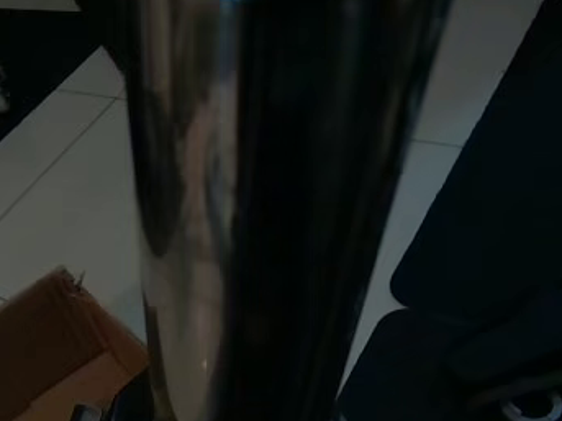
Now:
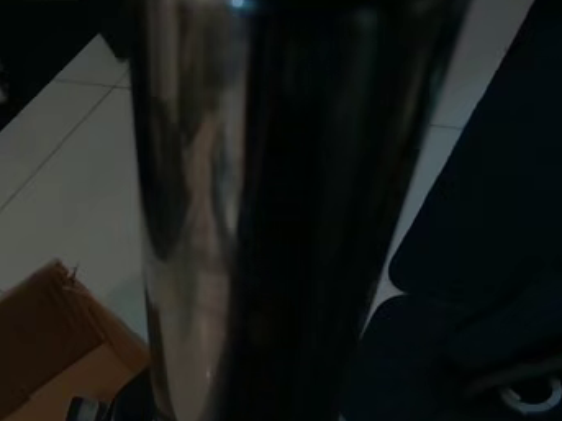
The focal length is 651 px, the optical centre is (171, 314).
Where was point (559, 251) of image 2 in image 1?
[558, 269]
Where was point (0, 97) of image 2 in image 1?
[3, 106]
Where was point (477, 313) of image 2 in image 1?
[478, 328]
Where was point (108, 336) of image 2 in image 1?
[111, 344]
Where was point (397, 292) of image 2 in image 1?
[398, 306]
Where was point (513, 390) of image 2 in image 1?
[514, 405]
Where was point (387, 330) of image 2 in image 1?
[389, 343]
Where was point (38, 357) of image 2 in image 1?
[40, 365]
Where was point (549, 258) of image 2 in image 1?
[549, 275]
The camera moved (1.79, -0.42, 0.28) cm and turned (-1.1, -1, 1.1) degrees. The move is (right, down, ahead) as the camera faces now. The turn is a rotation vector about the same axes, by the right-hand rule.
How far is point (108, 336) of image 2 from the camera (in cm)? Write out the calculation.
Match in image 1: (111, 344)
Lens distortion: small
With the camera's turn undone = (111, 344) rotated by (1.1, 1, -1.1) degrees = (123, 332)
Parallax in x = 123 - 108 = 15 px
Pixels from centre = 123 - 171 = -48 px
Depth = (focal length * move right - pixels from centre * move ahead) / parallax = (651 * 1.79 - (-48) * 0.28) / 15 = (1165.29 - (-13.44)) / 15 = 1178.73 / 15 = 78.6 cm
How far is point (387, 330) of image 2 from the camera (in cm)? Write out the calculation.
Match in image 1: (389, 343)
Lens distortion: small
With the camera's turn undone = (389, 343) rotated by (1.1, 1, -1.1) degrees = (402, 326)
Parallax in x = 402 - 387 = 15 px
Pixels from centre = 402 - 171 = 231 px
Depth = (focal length * move right - pixels from centre * move ahead) / parallax = (651 * 1.79 - 231 * 0.28) / 15 = (1165.29 - 64.68) / 15 = 1100.61 / 15 = 73.4 cm
